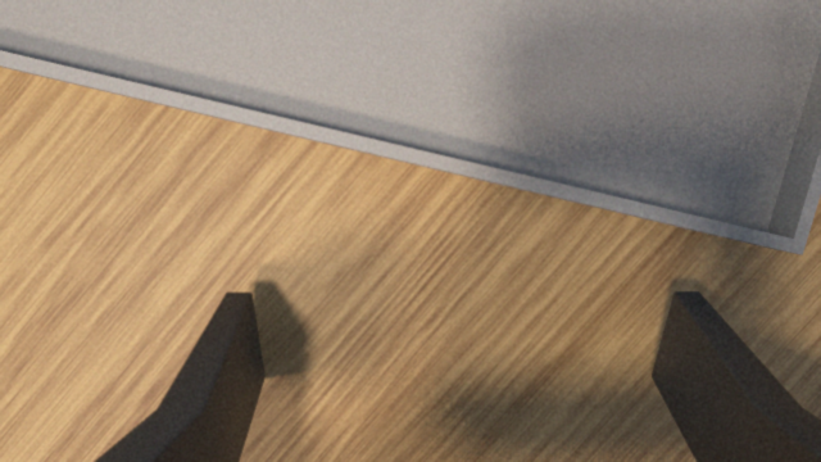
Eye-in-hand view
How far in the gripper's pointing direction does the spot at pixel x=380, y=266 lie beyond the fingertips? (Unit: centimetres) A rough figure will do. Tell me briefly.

1 centimetre forward.

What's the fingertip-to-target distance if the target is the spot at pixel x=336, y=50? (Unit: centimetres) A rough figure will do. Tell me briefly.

6 centimetres in a straight line.

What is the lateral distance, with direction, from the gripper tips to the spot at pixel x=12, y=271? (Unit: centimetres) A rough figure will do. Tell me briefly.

8 centimetres to the left or so.

